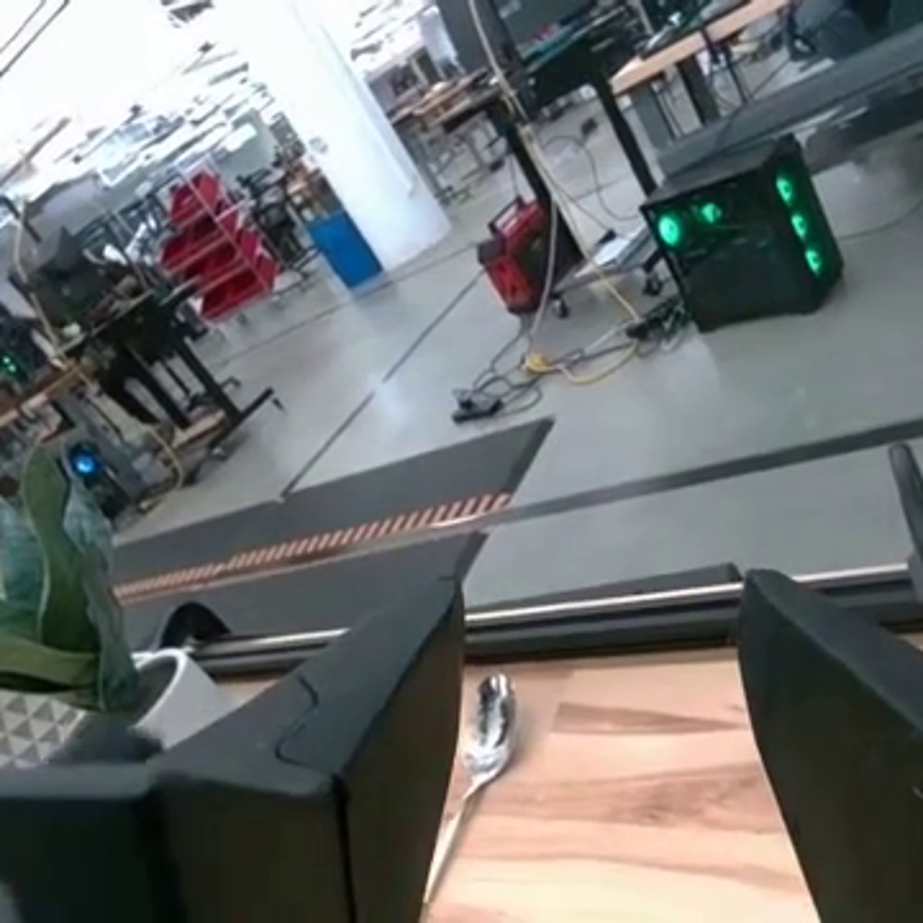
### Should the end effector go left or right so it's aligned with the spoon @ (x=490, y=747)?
Easy: left.

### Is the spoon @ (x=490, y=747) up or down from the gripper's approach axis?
Move down.

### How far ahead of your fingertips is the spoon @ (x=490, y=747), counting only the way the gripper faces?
10 inches along the approach axis.

